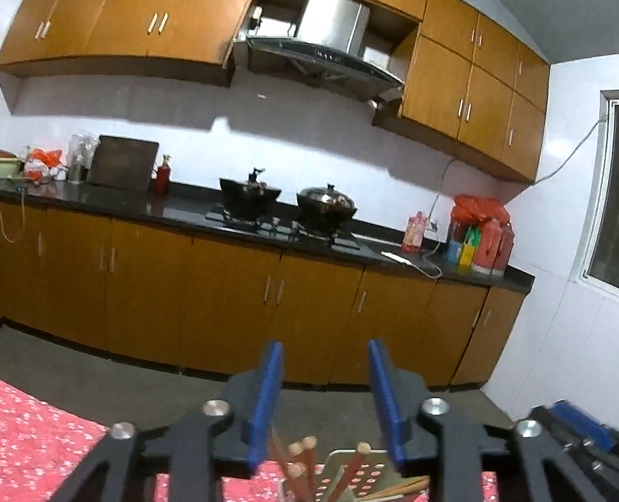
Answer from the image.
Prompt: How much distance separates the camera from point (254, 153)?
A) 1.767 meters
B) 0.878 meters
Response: A)

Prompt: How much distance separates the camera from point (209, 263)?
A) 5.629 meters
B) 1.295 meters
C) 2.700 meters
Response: B)

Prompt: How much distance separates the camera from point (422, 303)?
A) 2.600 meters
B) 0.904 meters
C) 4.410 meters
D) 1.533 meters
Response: D)

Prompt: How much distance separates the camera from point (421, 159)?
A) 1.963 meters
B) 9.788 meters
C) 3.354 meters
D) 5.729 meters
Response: A)

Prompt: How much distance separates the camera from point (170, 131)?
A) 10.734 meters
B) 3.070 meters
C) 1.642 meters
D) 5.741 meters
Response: C)

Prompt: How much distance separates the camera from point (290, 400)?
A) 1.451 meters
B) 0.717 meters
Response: A)

